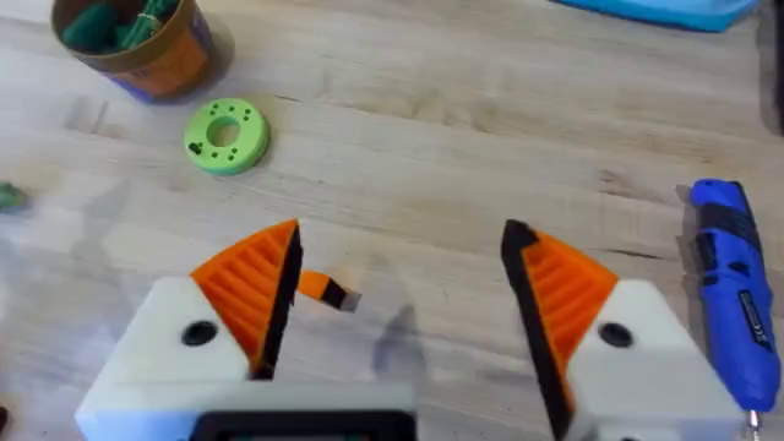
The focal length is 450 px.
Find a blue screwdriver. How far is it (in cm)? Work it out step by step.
Location: (725, 294)
Edge pixels: (720, 180), (751, 411)
Apparent size = √((751 − 720)² + (411 − 180)²) = 233 px
Real size ≈ 20.0 cm
Distance = focal length × real size / apparent size = 450 × 20.0 / 233 = 38.6 cm
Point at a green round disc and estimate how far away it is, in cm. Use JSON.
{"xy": [227, 135], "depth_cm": 50.3}
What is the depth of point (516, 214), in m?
0.457
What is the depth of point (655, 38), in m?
0.514
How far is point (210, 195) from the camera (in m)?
0.485
